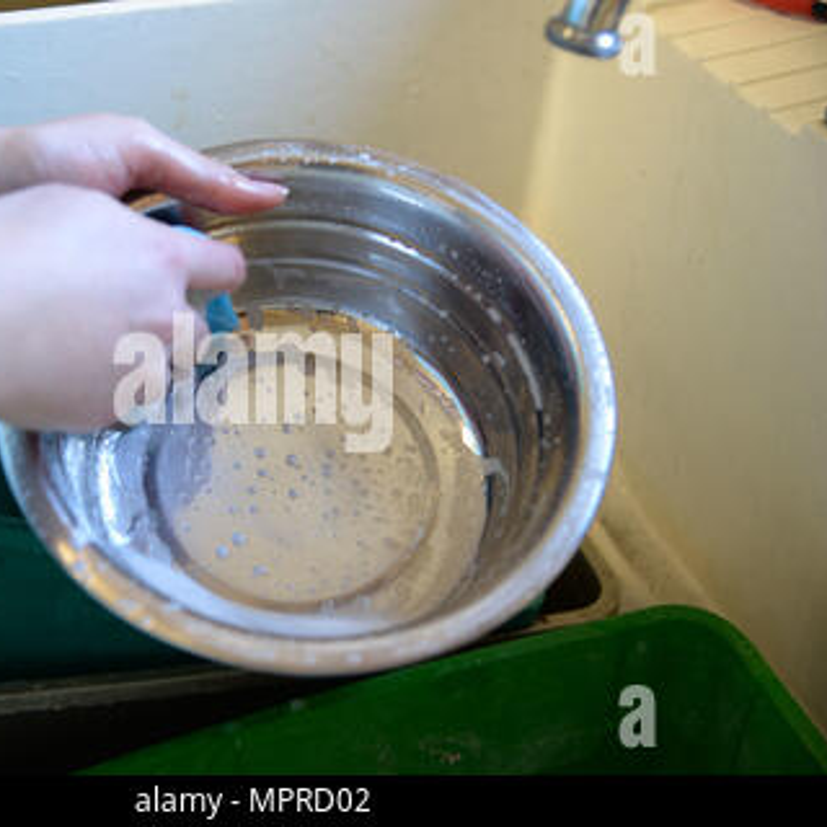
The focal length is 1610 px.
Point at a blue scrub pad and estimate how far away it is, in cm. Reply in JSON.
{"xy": [218, 303], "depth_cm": 80.6}
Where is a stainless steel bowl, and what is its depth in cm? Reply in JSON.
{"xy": [401, 505], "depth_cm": 80.9}
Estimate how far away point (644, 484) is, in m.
1.007
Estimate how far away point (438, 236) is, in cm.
82.7
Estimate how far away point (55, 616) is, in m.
0.796
